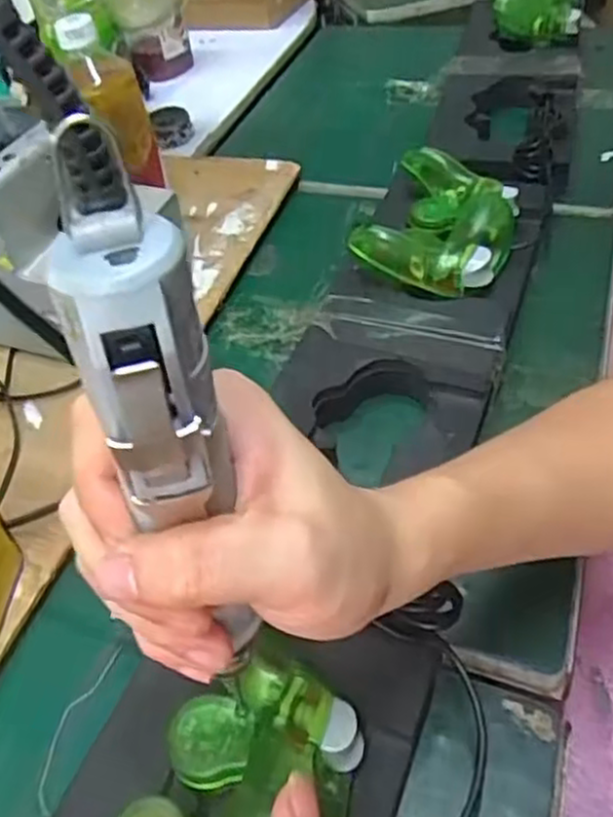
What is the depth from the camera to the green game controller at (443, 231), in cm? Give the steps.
Edge pixels: (357, 226), (482, 288)
Physical span across the view: about 10.4 cm
Span in the image = sqrt((482 - 357)^2 + (288 - 226)^2) = 140 px
Focal length: about 730 px
Depth = focal length * physical span / span in the image = 730 * 10.4 / 140 = 54.2 cm
